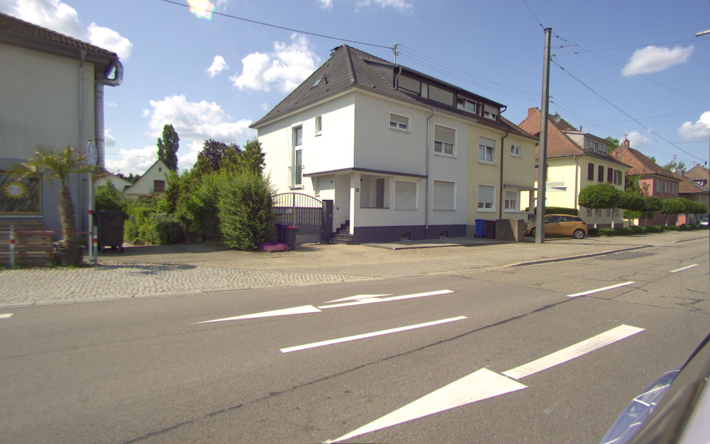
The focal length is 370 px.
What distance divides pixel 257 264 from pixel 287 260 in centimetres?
107

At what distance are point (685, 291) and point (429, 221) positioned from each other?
39.9ft

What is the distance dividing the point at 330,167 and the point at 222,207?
5851mm

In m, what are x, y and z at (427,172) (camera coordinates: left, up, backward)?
(-4.03, 2.28, -19.15)

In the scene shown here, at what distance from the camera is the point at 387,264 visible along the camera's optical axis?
36.3ft

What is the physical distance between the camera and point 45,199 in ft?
42.1

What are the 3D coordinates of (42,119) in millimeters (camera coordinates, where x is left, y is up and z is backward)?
(10651, 3277, -12710)

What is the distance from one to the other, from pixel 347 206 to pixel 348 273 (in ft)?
27.6

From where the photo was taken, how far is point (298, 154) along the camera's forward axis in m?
20.7

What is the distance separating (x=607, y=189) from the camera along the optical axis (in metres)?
27.6

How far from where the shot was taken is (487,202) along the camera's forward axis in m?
23.8

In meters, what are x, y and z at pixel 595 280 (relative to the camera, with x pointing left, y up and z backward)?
(-5.90, -1.46, -8.83)

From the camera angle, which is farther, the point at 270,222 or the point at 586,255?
the point at 586,255

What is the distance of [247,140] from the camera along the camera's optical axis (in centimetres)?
1638

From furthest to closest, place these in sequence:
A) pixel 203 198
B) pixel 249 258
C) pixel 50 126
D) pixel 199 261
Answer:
pixel 203 198, pixel 50 126, pixel 249 258, pixel 199 261

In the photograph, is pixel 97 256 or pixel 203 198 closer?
pixel 97 256

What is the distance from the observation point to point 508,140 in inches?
954

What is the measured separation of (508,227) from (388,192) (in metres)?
7.85

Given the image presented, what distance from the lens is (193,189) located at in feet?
67.2

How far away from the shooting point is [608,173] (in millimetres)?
35613

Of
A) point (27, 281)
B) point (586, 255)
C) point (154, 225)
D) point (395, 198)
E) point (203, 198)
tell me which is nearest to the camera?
point (27, 281)

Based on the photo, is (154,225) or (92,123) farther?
(154,225)

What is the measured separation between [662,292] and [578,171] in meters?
29.0
